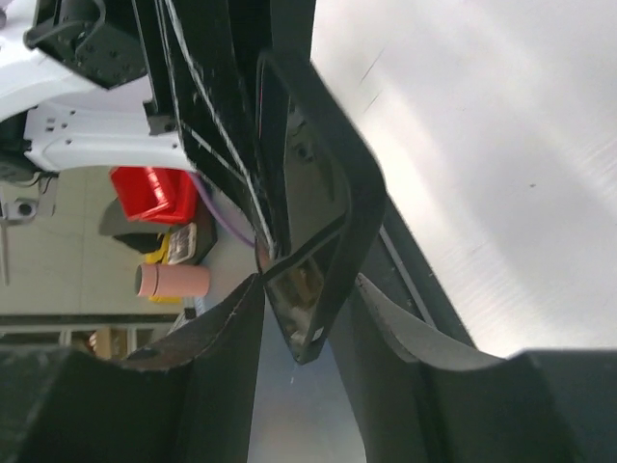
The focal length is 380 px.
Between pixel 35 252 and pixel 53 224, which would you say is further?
pixel 53 224

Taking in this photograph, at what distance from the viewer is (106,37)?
0.221 metres

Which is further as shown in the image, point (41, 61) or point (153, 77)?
point (41, 61)

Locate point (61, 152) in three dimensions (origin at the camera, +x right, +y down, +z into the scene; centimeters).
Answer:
(-25.7, -8.7, 38.5)

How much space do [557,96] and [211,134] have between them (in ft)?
0.865

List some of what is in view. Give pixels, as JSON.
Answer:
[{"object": "reflective phone", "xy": [307, 208]}]

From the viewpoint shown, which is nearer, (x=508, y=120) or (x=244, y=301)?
(x=244, y=301)

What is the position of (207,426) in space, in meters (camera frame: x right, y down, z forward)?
(-0.018, 0.034, 0.066)

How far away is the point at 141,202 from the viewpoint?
80.6 centimetres

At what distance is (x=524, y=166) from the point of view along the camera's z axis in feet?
0.969

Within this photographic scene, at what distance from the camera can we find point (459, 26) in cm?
36.0

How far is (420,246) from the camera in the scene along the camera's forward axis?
1.202 feet

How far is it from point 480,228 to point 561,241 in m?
0.063

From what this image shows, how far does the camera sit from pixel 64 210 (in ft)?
8.722

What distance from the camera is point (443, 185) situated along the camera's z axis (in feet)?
1.160

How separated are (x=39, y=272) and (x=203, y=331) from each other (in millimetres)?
2821

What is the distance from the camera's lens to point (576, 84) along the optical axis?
10.71 inches

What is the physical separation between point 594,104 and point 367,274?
0.804 ft
